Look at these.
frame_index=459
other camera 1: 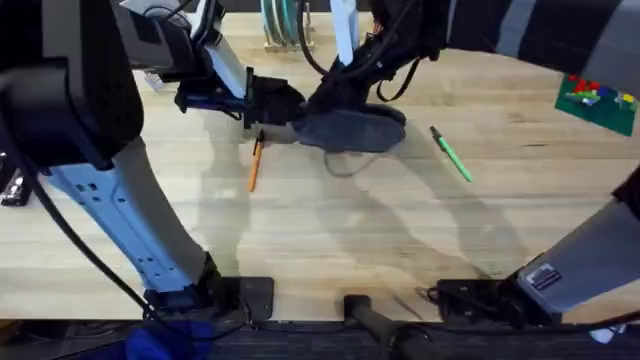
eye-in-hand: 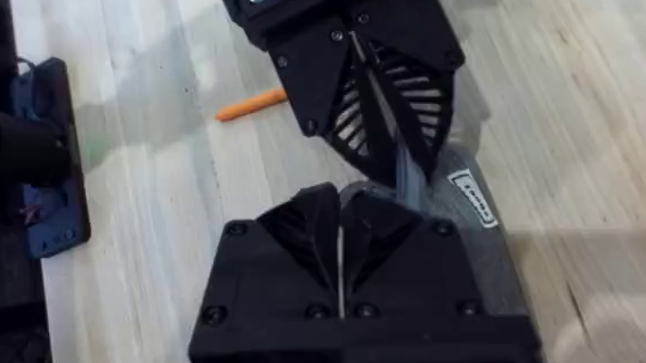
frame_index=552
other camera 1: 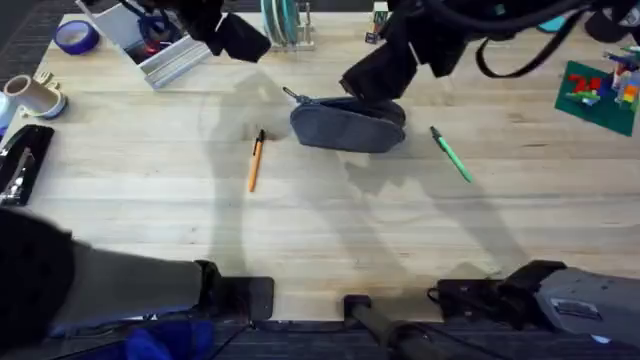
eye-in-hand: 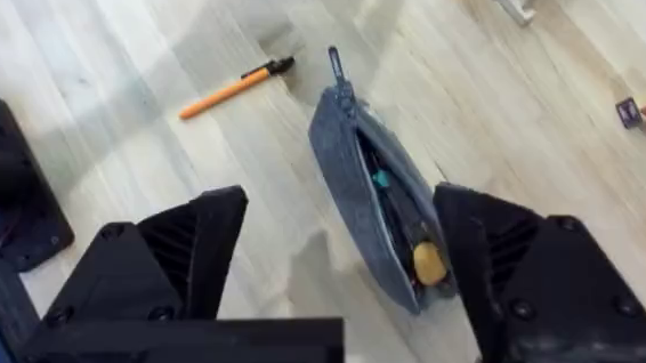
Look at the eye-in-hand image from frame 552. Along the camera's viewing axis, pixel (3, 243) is 0.47 meters out.
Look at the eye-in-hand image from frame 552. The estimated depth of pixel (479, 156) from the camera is 0.45 meters.
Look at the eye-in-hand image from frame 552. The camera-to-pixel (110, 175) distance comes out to 0.48 meters.
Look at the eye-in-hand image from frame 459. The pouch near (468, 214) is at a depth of 0.23 meters.
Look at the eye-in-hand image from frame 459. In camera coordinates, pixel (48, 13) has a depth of 0.47 meters.
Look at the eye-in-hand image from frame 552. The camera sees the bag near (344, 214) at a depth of 0.42 meters.
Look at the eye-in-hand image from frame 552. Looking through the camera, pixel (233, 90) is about 0.48 meters away.
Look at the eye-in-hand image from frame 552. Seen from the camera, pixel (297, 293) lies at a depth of 0.45 meters.
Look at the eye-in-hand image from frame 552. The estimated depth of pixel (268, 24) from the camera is 0.49 meters.
